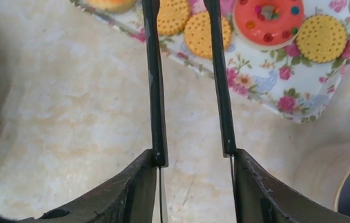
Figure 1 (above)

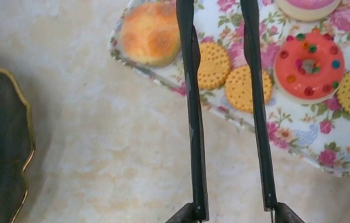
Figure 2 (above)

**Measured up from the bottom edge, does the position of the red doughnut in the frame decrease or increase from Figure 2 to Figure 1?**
increase

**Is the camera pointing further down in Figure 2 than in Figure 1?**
no

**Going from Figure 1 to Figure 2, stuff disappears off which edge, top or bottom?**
bottom

